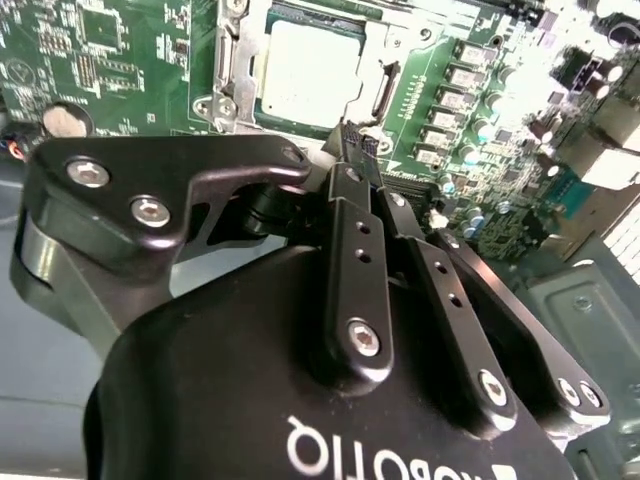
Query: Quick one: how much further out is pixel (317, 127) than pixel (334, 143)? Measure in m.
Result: by 0.042 m
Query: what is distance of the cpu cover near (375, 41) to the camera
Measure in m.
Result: About 0.167 m.
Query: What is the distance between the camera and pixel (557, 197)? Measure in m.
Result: That's 0.223 m.
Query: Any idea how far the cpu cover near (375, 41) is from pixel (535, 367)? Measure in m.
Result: That's roughly 0.138 m.
